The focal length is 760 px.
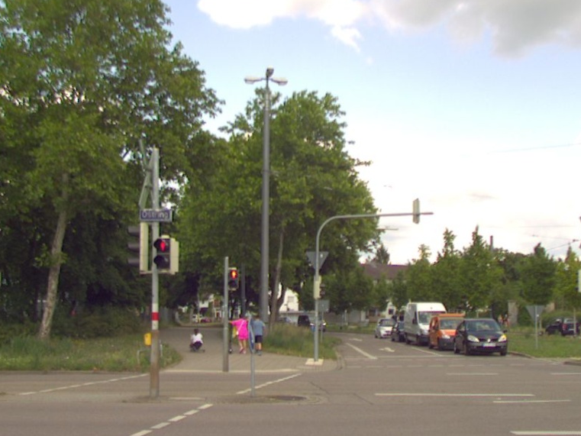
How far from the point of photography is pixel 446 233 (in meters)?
54.0

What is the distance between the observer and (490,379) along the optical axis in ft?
63.4

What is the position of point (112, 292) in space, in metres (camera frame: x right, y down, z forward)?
(-9.04, 3.64, 38.04)

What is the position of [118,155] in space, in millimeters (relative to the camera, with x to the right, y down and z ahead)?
(-5327, -1877, 23597)

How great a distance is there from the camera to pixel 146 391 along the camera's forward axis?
1508cm

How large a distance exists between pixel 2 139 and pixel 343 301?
58.1 m

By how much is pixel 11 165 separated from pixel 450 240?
33.4 m

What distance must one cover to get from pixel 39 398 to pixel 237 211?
2495cm

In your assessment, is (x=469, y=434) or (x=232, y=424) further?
(x=232, y=424)

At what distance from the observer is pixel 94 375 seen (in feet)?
67.2

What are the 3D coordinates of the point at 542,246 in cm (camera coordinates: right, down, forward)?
(1998, 231, 6220)

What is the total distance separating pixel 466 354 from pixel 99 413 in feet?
79.8

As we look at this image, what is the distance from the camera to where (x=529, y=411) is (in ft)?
38.5

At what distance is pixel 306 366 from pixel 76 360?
25.4 ft

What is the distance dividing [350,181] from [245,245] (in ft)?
42.8

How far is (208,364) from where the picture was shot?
24.8 m

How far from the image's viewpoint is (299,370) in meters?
23.4

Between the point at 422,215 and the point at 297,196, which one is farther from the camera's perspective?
the point at 297,196

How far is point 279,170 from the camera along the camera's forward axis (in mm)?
37704

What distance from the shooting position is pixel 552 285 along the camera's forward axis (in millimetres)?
60393

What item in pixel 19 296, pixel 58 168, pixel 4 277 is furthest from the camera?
pixel 4 277

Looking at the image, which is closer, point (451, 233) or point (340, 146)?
point (340, 146)

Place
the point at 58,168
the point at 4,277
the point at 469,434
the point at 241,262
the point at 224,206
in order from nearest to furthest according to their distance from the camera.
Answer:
the point at 469,434, the point at 58,168, the point at 4,277, the point at 224,206, the point at 241,262
